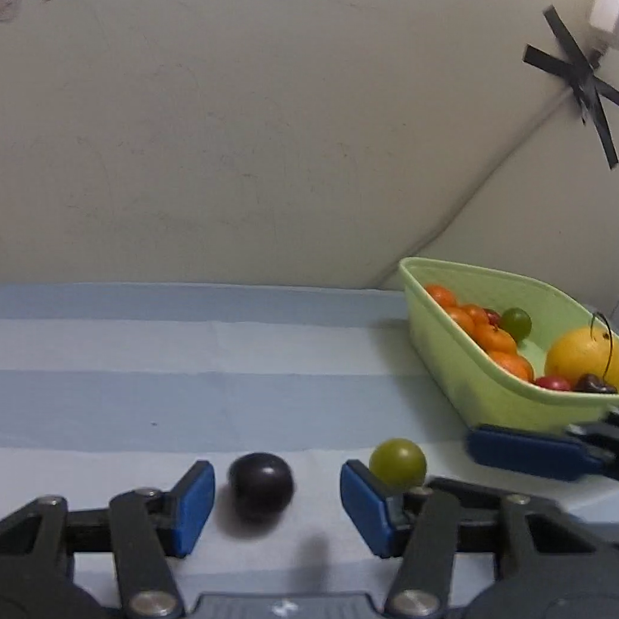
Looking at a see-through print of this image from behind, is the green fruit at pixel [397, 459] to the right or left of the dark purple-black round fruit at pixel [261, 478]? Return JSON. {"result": "left"}
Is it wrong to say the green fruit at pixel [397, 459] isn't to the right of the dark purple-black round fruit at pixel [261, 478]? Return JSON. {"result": "yes"}
